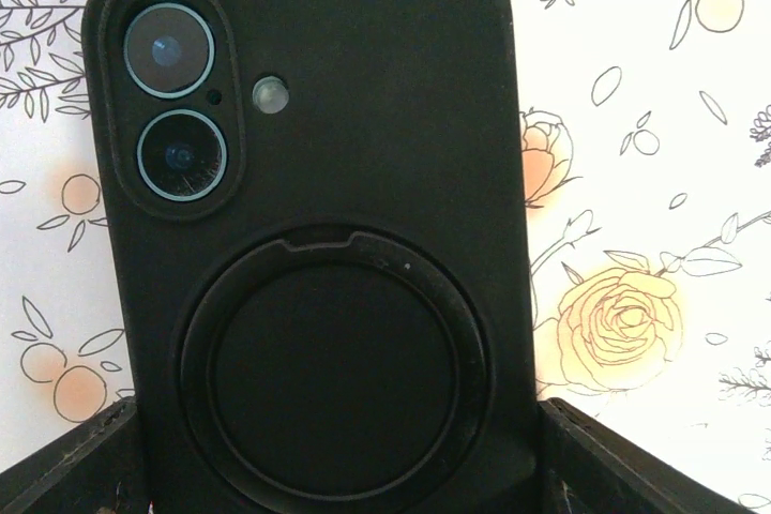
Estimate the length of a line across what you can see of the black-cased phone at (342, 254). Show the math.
Physical size ≈ 7.3 cm
Edge pixels: (115, 268), (526, 244)
Size in pixels = √((526 - 115)² + (268 - 244)²) = 412 px
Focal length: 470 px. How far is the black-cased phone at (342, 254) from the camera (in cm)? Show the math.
Distance = focal length · physical size / size in pixels = 470 · 7.3 / 412 = 8.3 cm
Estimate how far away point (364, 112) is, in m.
0.079
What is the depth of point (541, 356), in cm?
9.6
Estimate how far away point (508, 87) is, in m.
0.079
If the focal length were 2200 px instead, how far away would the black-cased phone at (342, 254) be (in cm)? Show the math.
Distance = focal length · physical size / size in pixels = 2200 · 7.3 / 412 = 39.0 cm
